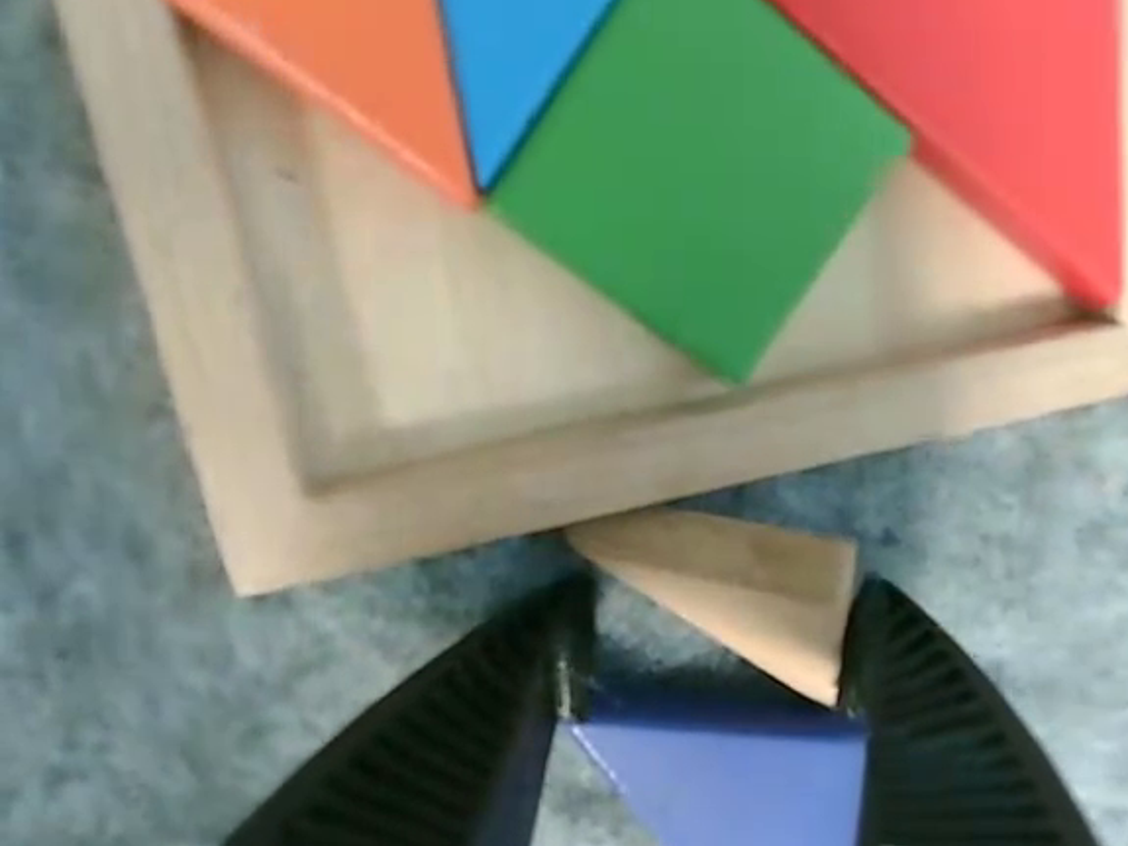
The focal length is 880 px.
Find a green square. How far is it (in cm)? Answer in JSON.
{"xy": [703, 158], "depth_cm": 9.4}
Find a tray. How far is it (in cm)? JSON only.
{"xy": [399, 387], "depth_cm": 10.1}
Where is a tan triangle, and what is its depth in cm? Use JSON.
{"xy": [766, 589], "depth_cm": 11.2}
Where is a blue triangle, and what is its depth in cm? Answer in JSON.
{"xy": [520, 24], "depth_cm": 8.8}
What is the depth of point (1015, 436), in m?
0.12
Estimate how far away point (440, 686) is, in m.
0.10
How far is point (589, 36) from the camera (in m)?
0.09
